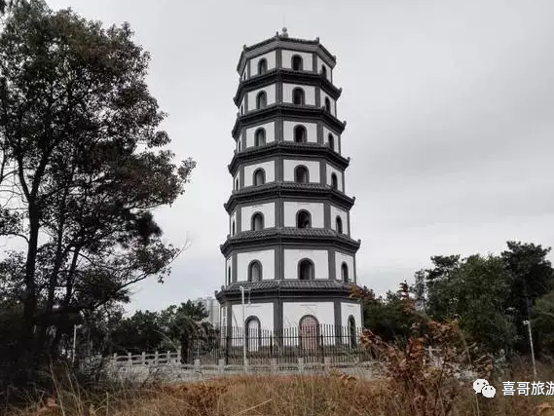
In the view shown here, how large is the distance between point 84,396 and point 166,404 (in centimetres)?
192

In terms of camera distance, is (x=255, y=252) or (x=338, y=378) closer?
(x=338, y=378)

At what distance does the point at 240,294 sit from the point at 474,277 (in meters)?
10.3

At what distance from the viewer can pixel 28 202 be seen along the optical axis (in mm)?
8402

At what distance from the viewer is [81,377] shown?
7.14 meters

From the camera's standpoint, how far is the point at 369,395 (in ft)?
13.2

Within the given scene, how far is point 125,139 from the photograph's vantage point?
9.69 m

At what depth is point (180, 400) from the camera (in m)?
4.50

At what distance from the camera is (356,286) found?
3.57 meters

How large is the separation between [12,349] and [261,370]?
4208 mm

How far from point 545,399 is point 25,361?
6772 millimetres

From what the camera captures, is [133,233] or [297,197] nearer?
[133,233]

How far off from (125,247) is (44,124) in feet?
8.74

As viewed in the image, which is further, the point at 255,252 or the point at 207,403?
the point at 255,252

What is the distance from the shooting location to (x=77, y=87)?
28.6ft

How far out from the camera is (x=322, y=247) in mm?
22139

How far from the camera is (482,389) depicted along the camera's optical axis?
3319mm

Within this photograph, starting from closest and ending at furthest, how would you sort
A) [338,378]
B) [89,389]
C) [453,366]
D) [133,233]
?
[453,366] < [338,378] < [89,389] < [133,233]

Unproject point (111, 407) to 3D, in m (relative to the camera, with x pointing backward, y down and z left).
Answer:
(-5.09, 1.98, 1.64)

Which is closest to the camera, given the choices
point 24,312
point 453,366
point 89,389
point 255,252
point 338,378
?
point 453,366

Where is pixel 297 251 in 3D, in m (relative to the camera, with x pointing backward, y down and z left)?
(-21.94, 1.87, -0.87)

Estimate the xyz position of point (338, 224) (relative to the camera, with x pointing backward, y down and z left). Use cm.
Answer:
(-2331, 75, -278)

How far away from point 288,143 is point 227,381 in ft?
57.4
